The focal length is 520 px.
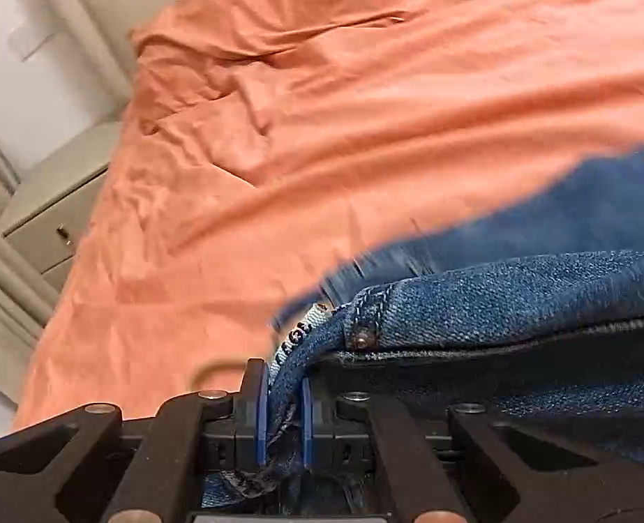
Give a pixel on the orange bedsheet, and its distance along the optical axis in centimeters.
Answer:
(427,27), 62.9 centimeters

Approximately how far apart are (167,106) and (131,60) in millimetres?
357

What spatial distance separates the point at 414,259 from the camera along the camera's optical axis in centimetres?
36.2

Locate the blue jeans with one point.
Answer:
(635, 299)

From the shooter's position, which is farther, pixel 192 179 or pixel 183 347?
pixel 192 179

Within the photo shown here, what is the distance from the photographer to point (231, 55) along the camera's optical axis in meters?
0.829

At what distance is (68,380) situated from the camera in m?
0.444

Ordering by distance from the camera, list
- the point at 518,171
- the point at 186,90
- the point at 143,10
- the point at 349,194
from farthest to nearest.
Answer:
the point at 143,10, the point at 186,90, the point at 349,194, the point at 518,171

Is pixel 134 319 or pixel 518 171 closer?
pixel 518 171

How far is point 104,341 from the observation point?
462 mm

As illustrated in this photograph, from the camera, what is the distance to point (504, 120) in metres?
0.442

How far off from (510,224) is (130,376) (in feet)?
1.089

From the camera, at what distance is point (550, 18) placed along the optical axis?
1.754 feet

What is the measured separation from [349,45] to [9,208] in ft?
3.587

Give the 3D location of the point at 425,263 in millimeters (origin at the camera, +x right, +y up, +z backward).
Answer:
(72, -1, -354)

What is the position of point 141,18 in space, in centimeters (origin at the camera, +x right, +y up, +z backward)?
(-42.6, 58.5, -107.9)

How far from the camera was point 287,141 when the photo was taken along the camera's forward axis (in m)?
0.580

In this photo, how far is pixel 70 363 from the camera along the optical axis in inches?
18.17

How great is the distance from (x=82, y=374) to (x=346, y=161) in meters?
0.321
